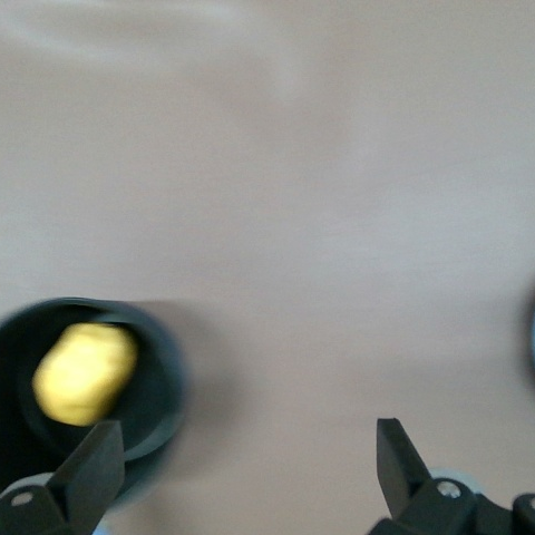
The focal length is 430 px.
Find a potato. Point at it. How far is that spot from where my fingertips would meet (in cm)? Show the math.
Where the fingertips would meet: at (249, 426), depth ≈ 16.4 cm
Potato: at (80, 378), depth ≈ 35.9 cm
Ahead = object depth − fingertip depth = 35.9 − 16.4 = 19.5 cm
Right of the fingertips ≈ -15.4 cm
Down from the fingertips ≈ 3.1 cm
Distance = √(ahead² + right² + down²) = √(19.5² + (-15.4)² + 3.1²) = 25.0 cm
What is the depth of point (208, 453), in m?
0.415
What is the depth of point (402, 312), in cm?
43.6
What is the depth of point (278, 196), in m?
0.431
